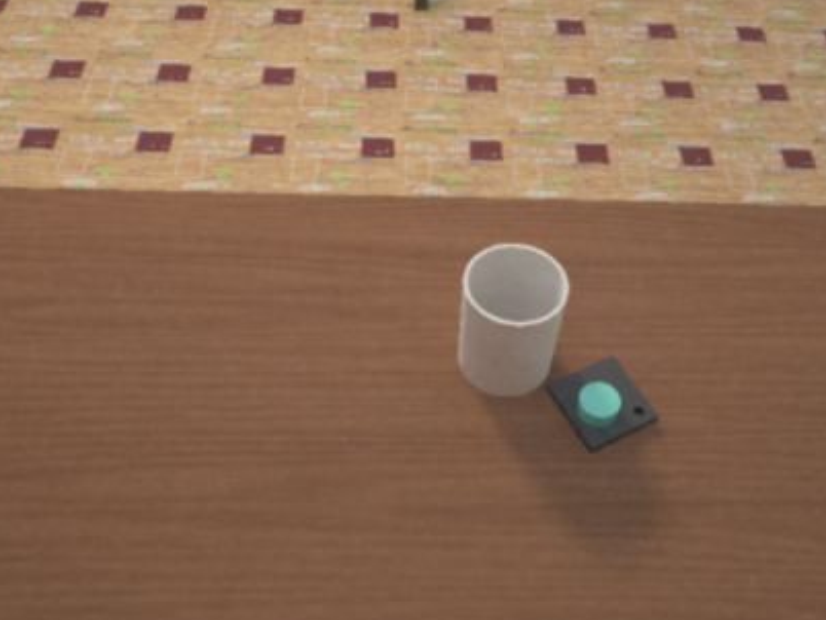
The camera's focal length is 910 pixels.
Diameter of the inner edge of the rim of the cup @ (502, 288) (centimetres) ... 7.8
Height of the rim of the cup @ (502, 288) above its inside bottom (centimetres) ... 9.9
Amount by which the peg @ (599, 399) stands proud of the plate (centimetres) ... 1.4
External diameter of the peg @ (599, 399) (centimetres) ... 3.4
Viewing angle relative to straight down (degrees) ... 38
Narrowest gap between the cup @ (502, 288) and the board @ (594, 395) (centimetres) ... 0.7
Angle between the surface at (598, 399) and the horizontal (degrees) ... 0
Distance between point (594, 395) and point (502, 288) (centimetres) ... 12.1
